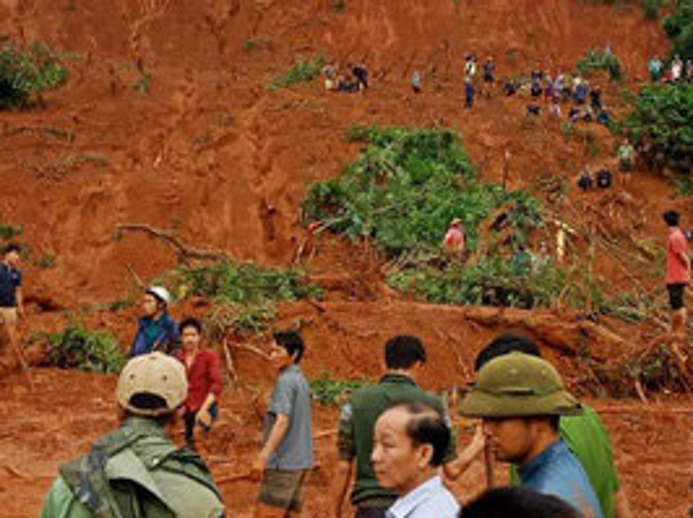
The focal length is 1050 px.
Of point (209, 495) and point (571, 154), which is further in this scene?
point (571, 154)

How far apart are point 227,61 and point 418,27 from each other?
295 inches

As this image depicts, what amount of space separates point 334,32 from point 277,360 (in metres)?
28.8

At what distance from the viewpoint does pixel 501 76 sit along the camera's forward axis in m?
38.3

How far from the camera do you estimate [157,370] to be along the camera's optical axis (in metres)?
3.28

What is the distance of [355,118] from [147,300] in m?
16.3

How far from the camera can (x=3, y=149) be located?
75.3 ft

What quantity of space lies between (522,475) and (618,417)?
899cm

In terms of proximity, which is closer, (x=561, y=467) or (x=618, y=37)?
(x=561, y=467)

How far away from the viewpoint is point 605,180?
24.0 m

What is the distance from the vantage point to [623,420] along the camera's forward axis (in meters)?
11.7

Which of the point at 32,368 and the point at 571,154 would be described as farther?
the point at 571,154

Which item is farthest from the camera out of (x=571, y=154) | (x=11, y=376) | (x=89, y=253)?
(x=571, y=154)

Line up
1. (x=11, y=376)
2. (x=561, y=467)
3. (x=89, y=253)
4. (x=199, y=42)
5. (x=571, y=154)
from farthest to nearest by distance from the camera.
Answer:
(x=199, y=42)
(x=571, y=154)
(x=89, y=253)
(x=11, y=376)
(x=561, y=467)

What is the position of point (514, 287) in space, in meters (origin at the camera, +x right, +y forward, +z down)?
(2.50, 15.49, 0.41)

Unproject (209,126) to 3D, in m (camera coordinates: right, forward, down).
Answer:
(-3.12, 24.11, -3.07)

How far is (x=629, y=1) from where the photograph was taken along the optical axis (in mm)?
41108

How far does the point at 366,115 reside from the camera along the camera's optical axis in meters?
25.3

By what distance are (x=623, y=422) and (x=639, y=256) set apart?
852 centimetres

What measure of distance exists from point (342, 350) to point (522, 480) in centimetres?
1021

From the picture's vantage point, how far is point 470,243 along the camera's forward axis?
18863 mm

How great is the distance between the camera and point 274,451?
6602 millimetres

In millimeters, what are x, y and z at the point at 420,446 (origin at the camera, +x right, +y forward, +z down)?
(234, 3295, 580)
